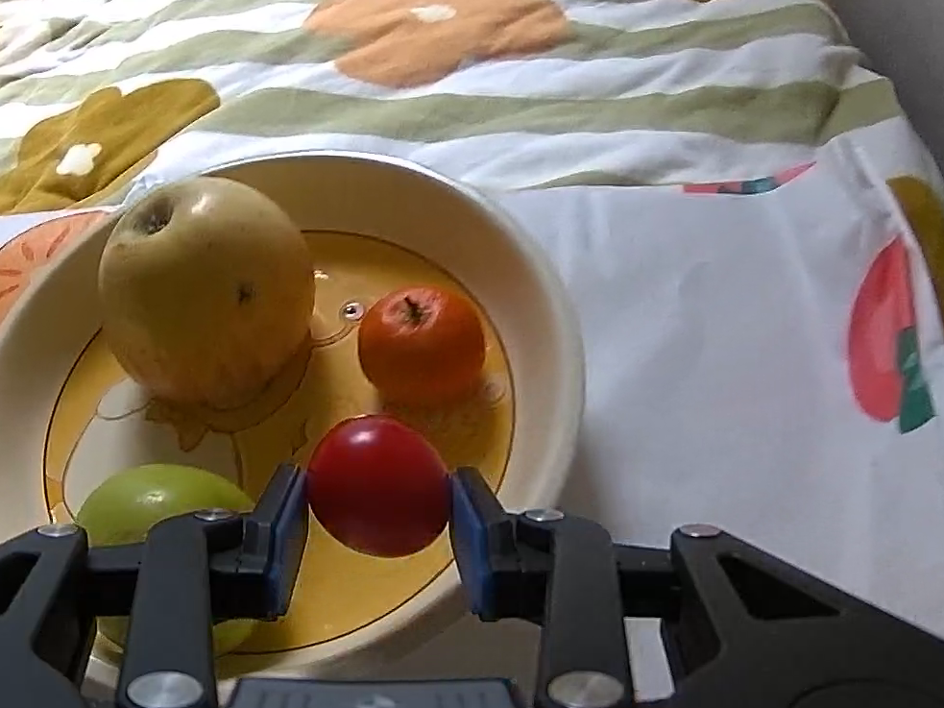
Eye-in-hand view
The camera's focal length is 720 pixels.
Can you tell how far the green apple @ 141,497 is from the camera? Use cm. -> 16.8 cm
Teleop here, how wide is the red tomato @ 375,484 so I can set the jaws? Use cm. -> 2.9 cm
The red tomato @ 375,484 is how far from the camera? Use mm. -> 131 mm
